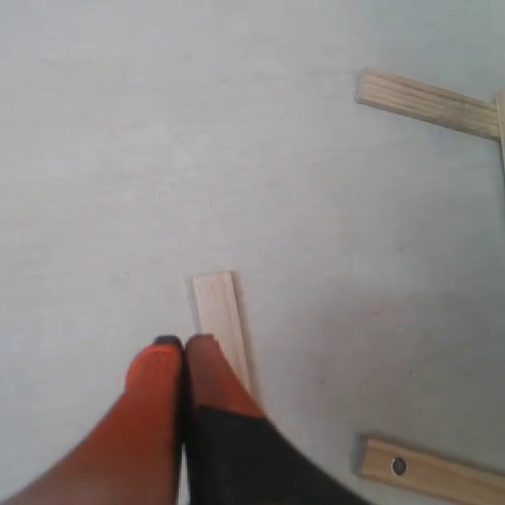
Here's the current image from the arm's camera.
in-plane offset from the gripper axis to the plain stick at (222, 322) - 1.8 cm to the right and 5.4 cm down
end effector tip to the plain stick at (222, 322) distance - 12.9 cm
